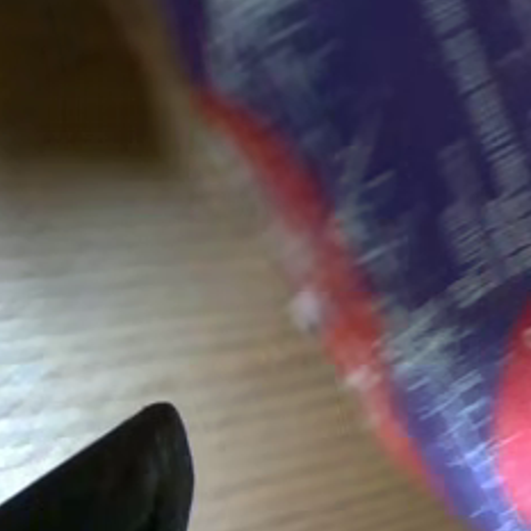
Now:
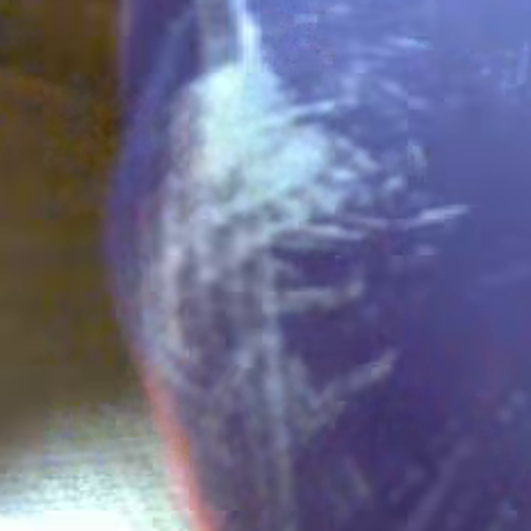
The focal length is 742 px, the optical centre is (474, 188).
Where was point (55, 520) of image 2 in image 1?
out of view
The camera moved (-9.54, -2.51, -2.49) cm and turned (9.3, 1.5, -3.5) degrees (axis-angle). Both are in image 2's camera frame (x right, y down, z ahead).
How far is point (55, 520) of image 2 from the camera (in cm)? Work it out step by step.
Match in image 1: out of view, so can't triangulate
Depth ≈ 9.7 cm
